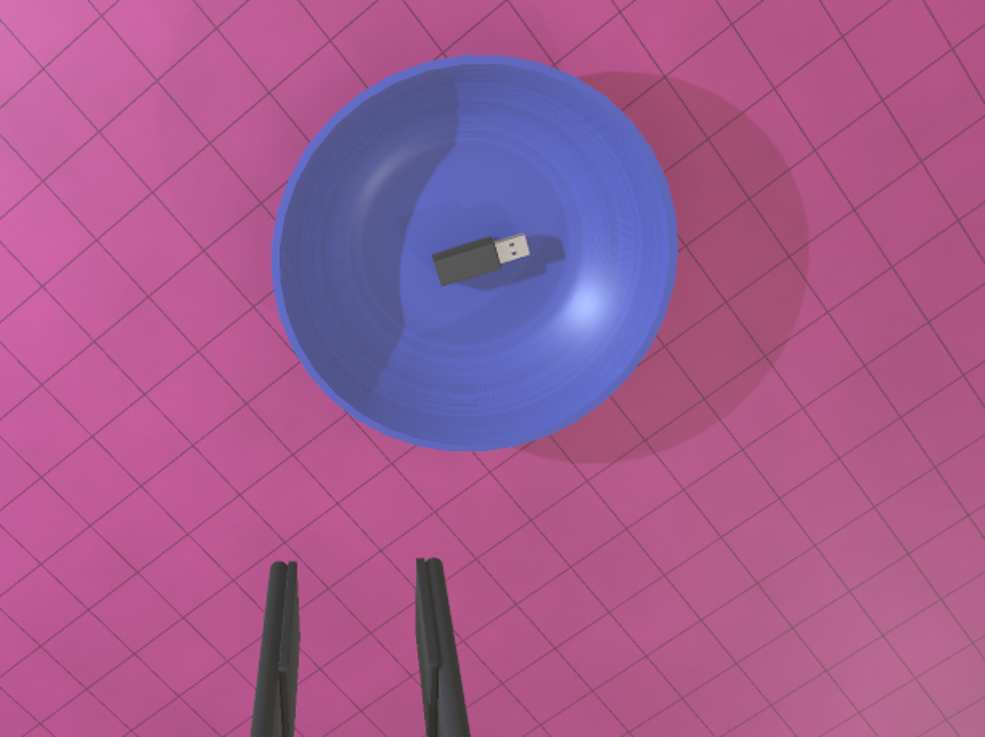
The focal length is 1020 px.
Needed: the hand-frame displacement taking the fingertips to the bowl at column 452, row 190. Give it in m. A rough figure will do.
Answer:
right: 0.04 m, up: 0.01 m, forward: 0.25 m
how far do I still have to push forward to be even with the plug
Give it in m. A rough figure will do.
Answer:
0.23 m
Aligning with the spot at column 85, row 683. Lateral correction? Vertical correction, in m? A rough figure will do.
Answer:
left: 0.12 m, down: 0.21 m
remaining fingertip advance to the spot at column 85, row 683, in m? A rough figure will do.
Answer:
0.24 m
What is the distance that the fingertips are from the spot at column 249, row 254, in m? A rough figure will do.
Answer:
0.25 m
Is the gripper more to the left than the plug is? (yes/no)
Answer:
yes
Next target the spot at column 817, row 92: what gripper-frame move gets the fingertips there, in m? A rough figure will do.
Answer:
right: 0.18 m, up: 0.05 m, forward: 0.25 m
